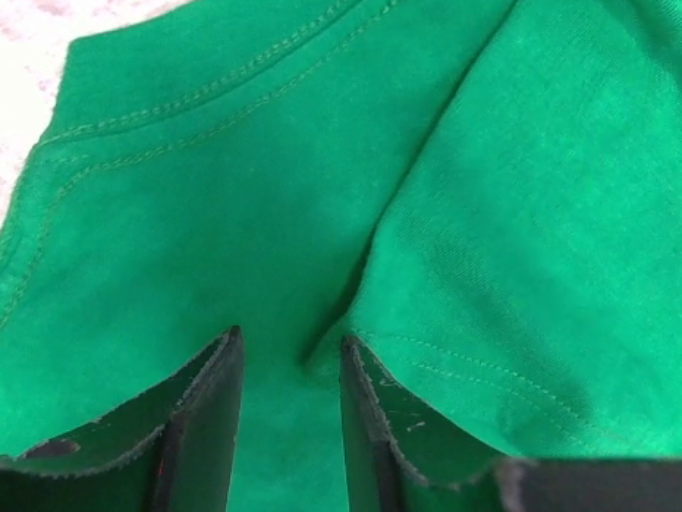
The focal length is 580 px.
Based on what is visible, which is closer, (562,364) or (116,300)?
(116,300)

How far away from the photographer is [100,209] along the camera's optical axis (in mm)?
132

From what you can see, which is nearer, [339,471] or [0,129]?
[0,129]

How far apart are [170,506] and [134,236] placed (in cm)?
7.5

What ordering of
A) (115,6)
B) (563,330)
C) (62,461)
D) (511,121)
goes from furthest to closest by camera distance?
(563,330) → (511,121) → (115,6) → (62,461)

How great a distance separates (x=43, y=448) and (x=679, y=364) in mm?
193

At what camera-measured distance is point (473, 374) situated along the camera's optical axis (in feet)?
0.575

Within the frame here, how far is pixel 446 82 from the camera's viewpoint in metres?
0.143

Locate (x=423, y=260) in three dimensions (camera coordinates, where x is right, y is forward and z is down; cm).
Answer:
(2.2, 15.7, 0.1)

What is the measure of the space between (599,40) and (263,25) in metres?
0.084

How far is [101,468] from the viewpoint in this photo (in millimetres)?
59

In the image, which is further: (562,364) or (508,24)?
(562,364)

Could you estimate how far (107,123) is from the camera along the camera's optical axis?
0.418 ft

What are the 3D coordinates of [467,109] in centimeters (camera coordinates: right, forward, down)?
(3.1, 14.6, -3.7)

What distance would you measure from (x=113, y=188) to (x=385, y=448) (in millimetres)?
90

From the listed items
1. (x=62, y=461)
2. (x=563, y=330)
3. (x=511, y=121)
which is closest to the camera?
(x=62, y=461)

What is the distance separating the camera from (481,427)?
180mm

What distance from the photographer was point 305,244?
150 millimetres

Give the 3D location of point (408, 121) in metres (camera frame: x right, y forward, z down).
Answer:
(0.017, 0.145, -0.033)

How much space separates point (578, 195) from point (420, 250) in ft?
0.155

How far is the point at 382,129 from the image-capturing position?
144 mm

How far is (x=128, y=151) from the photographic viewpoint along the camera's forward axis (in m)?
0.129

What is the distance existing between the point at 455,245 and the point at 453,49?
0.050 m
